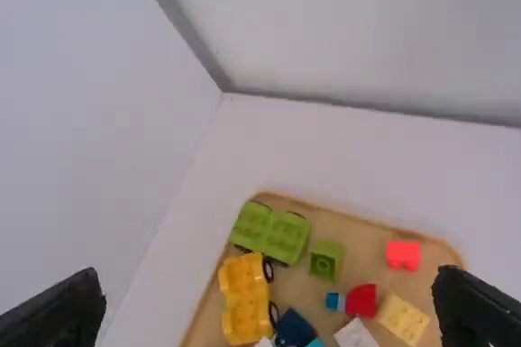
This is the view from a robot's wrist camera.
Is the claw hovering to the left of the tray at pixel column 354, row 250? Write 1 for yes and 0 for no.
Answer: 1
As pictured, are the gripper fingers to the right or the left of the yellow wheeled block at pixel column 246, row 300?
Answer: right
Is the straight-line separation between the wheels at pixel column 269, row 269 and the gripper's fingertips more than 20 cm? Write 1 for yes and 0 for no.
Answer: 1
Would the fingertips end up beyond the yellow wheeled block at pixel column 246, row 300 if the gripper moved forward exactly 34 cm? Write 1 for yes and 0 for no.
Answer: 1
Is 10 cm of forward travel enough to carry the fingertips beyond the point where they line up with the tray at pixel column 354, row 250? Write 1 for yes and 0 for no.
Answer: 0
